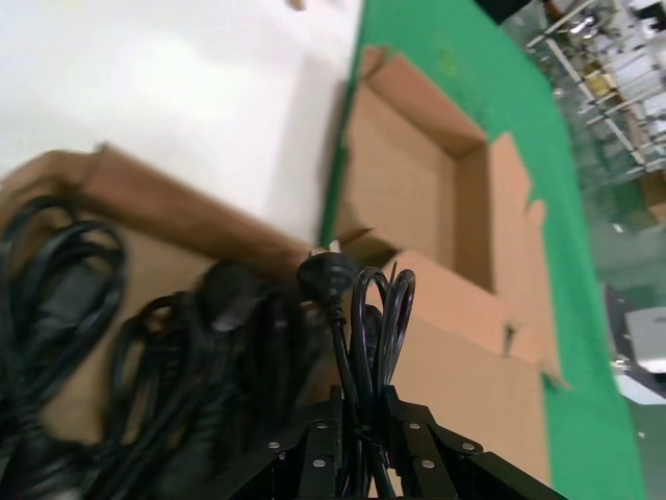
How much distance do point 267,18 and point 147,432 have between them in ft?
1.330

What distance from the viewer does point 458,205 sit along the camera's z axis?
20.37 inches

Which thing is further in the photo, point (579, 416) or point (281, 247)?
point (579, 416)

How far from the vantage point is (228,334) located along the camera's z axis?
9.99 inches

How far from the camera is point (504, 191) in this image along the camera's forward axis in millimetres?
541

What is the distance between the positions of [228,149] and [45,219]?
0.154 meters

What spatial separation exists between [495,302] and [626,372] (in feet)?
6.850

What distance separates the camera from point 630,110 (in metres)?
4.499

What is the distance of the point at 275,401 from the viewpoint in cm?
25.1

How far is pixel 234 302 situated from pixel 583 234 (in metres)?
0.749

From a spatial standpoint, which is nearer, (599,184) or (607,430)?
(607,430)

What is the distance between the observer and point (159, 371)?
0.239 meters

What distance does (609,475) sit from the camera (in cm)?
53.2

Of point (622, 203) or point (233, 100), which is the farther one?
point (622, 203)

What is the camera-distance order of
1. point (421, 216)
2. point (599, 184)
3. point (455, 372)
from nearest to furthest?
point (455, 372)
point (421, 216)
point (599, 184)

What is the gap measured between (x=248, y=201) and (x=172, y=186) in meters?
0.101

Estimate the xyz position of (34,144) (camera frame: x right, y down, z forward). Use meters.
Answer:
(-0.188, -0.068, 0.252)

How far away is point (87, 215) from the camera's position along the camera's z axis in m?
0.249

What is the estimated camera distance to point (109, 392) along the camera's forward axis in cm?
22.7

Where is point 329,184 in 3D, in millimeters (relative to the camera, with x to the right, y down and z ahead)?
(-6, -66, 398)

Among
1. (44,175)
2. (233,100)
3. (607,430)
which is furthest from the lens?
(607,430)

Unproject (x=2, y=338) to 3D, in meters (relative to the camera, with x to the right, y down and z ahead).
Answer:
(-0.151, 0.039, 0.183)

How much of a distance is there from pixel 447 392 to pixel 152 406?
216 millimetres
